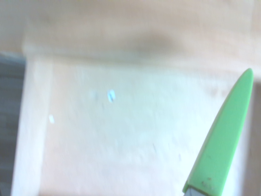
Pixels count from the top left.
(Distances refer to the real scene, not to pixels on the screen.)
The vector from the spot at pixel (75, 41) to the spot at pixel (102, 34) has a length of 3.1 cm.
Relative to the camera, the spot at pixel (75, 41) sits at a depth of 28.4 cm.
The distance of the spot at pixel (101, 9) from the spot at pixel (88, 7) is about 1.6 cm.
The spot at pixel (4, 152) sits 114.3 cm from the camera.
